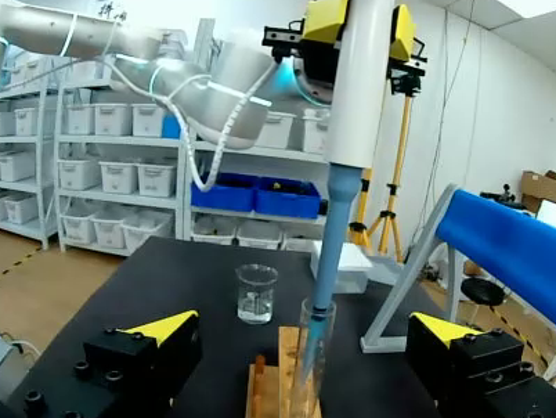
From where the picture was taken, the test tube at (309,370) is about 17 cm away.
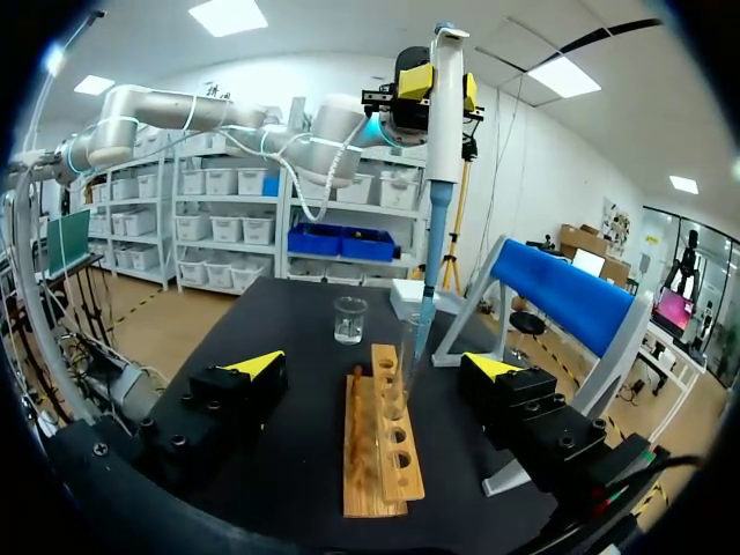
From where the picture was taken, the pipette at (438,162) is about 15 cm away.
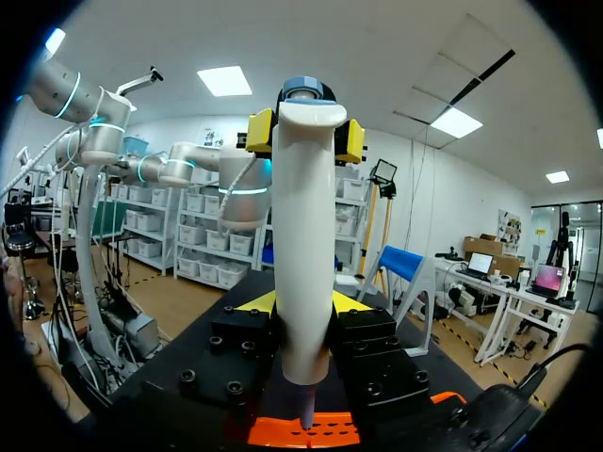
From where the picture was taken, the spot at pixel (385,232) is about 230 cm away.
